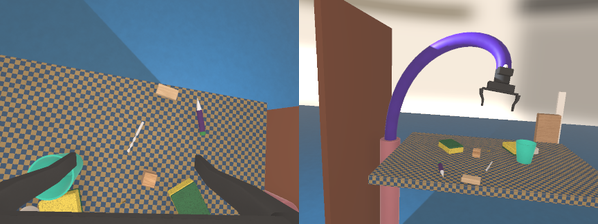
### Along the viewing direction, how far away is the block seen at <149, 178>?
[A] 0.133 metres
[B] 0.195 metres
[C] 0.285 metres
[C] 0.285 metres

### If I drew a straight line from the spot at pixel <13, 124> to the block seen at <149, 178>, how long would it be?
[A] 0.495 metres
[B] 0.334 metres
[B] 0.334 metres

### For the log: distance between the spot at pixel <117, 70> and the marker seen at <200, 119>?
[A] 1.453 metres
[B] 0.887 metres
[B] 0.887 metres

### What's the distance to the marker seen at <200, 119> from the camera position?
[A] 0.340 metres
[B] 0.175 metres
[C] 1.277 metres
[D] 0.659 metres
[A] 0.340 metres

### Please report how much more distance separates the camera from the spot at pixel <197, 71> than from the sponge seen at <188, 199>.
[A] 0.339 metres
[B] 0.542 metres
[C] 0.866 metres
[C] 0.866 metres

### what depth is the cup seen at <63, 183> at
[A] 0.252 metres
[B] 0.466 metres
[A] 0.252 metres

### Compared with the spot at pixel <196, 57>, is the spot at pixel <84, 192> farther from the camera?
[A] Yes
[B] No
[B] No

